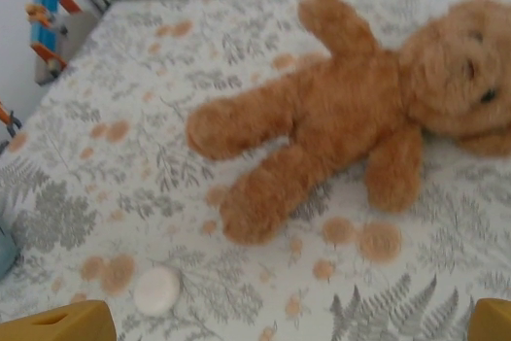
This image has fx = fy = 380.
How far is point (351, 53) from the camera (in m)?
0.342
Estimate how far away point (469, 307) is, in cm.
29.7
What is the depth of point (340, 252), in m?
0.354
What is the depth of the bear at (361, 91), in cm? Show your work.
Actual size ≈ 19.0 cm
Edges: (341, 0), (388, 211)
Size in pixels = √((388 − 341)² + (211 − 0)²) = 216 px
Distance = focal length × actual size / size in pixels = 380 × 19.0 / 216 = 33.4 cm
